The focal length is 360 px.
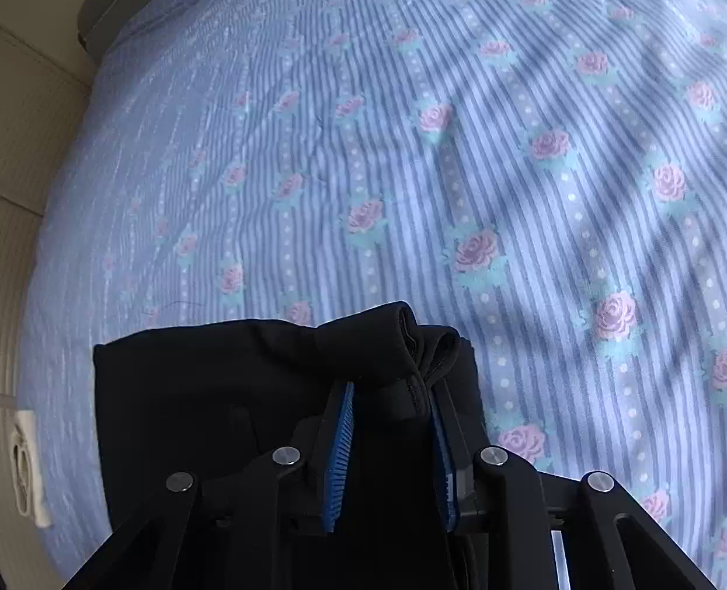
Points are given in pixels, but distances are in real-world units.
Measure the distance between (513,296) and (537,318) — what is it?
0.048 ft

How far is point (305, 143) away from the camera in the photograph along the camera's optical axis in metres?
0.227

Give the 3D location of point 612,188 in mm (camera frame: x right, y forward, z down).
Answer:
(119, 135, -50)

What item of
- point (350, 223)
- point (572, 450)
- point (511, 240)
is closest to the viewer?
point (572, 450)

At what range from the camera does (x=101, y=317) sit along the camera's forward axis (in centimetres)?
30.2

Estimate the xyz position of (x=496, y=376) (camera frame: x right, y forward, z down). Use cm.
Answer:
(5.6, 14.0, 3.5)

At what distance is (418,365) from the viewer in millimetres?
104

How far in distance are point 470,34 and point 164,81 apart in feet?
1.573

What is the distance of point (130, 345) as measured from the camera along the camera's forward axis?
0.662 feet

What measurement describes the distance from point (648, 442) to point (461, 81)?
0.223m

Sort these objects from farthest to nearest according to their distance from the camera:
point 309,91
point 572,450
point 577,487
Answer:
point 309,91 → point 572,450 → point 577,487

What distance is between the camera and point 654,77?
134mm

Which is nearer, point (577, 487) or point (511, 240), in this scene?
point (577, 487)

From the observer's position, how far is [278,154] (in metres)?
0.235

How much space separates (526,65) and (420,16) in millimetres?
115

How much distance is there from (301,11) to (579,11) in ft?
0.977

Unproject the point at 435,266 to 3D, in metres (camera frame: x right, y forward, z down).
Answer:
(0.034, 0.165, -0.013)

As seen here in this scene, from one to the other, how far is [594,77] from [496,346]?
17.5 centimetres

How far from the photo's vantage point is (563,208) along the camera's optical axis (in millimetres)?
145

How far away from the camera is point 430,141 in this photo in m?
0.186

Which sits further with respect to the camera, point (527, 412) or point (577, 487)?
point (527, 412)

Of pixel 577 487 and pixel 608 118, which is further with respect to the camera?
pixel 608 118

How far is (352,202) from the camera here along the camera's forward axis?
196 mm
